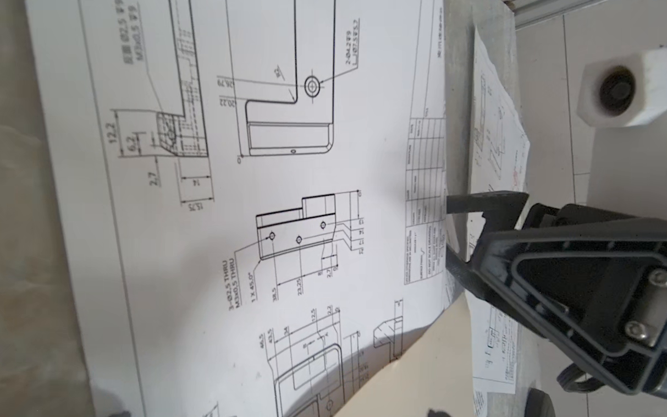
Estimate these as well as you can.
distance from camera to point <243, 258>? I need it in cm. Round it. Approximately 13 cm.
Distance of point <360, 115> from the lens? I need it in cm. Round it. Roughly 18 cm from the viewpoint.
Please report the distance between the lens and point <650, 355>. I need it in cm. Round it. The camera is 17 cm from point <650, 355>.
